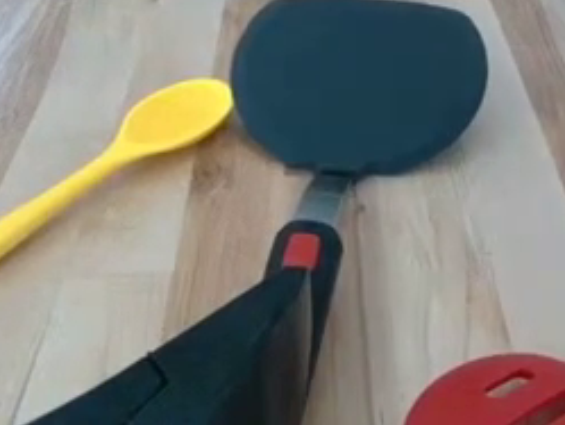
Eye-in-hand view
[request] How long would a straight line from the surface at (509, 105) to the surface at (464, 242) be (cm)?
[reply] Around 11.0 centimetres.
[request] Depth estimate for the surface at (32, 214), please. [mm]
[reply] Around 326 millimetres.
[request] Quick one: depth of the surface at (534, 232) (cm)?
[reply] Around 31.3 centimetres.
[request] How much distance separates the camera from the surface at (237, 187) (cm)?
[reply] Around 35.1 centimetres.
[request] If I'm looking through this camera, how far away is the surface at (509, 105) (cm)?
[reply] Around 38.5 centimetres.
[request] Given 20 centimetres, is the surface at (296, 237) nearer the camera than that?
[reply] No.
